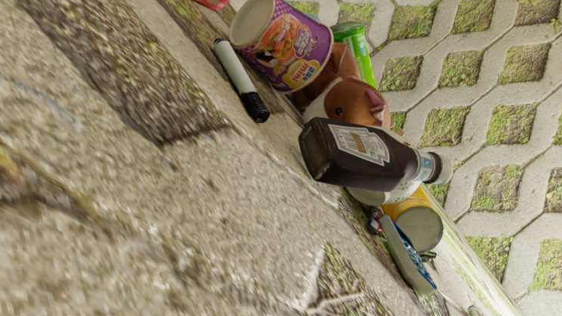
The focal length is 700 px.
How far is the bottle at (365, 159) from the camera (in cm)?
77.8
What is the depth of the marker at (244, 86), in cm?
69.8
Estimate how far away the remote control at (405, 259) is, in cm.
82.8
